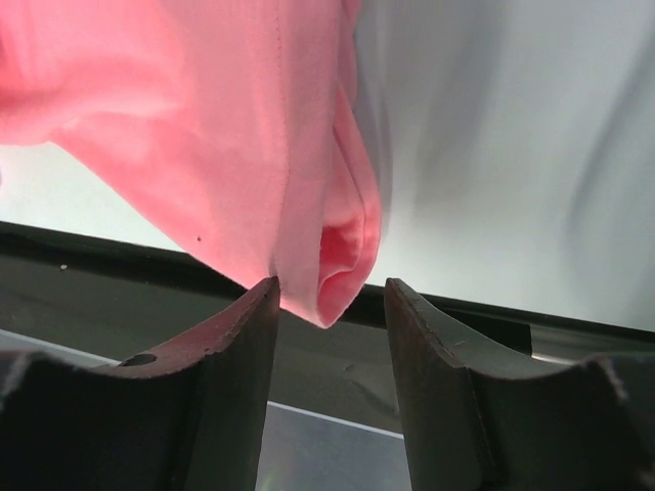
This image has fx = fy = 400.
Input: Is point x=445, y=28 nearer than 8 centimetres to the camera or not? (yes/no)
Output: No.
